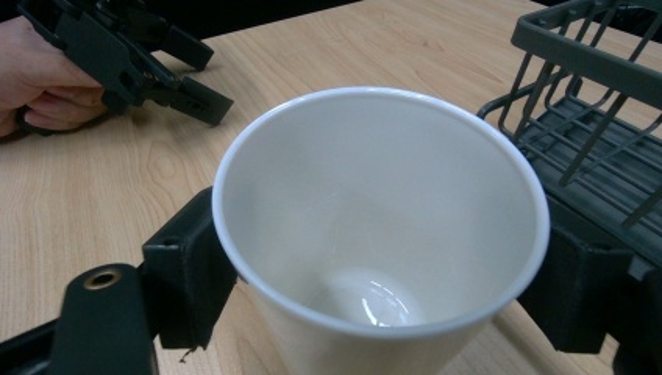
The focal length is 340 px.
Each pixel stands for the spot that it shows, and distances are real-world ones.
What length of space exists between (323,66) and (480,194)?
0.264 m

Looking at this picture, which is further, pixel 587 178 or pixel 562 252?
pixel 587 178

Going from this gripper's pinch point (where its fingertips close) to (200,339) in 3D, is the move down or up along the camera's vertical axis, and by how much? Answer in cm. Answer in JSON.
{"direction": "down", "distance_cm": 2.6}

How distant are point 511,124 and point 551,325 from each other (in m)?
0.212

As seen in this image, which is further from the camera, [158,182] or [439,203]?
[158,182]

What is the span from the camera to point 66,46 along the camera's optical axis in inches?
7.86

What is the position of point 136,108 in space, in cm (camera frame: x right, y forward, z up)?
(-16.2, 28.1, 6.5)

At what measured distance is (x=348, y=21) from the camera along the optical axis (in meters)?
0.396

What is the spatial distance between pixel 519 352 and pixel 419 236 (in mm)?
77

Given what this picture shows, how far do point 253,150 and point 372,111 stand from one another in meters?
0.036

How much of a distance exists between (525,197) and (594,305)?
0.080 feet

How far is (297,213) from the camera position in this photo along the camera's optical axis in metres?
0.113

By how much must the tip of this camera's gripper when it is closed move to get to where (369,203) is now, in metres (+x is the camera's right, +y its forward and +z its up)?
(0.005, 0.013, 0.000)

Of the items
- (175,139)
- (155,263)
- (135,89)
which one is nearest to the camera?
(155,263)

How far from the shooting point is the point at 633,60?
0.573 feet

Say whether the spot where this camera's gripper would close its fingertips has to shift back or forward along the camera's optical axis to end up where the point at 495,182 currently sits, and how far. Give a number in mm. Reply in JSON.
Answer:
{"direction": "back", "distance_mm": 27}

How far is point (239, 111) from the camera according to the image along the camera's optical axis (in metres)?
0.276

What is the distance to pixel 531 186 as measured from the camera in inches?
2.91

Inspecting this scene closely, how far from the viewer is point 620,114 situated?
0.865 feet

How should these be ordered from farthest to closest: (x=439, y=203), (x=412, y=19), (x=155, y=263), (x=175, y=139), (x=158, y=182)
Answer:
1. (x=412, y=19)
2. (x=175, y=139)
3. (x=158, y=182)
4. (x=439, y=203)
5. (x=155, y=263)

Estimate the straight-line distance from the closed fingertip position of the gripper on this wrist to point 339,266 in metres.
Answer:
0.046

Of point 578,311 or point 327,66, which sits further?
point 327,66

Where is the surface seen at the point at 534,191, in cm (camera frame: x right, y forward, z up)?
(4.4, 7.3, -0.1)

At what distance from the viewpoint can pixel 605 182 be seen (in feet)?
0.575

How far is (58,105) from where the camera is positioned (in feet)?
0.766

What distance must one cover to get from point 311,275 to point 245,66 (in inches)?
9.95

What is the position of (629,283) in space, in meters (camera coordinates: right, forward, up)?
(0.058, 0.065, -0.019)
